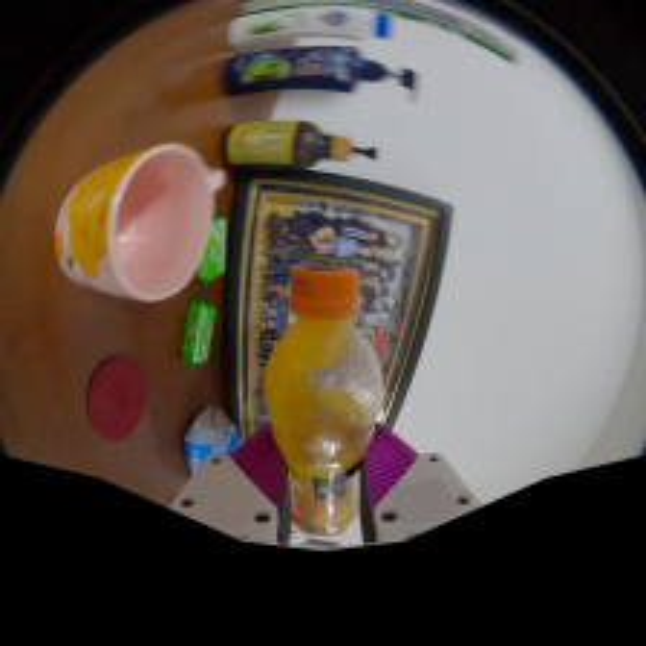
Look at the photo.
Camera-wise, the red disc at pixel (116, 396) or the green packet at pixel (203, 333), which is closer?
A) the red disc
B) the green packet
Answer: A
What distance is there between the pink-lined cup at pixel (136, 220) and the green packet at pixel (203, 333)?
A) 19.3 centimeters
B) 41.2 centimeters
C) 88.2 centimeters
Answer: A
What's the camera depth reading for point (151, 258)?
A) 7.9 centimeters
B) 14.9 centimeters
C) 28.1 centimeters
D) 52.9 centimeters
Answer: B
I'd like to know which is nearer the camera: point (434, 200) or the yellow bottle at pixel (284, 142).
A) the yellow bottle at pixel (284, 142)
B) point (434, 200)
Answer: A
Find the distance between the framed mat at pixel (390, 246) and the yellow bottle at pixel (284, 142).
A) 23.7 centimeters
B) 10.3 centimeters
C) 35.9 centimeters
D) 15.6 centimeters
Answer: A
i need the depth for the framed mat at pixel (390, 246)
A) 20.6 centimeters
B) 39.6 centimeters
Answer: B
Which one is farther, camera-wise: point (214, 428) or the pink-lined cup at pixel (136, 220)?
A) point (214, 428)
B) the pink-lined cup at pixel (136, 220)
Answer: A
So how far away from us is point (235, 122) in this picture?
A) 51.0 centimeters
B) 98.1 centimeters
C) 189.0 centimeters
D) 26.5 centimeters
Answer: D
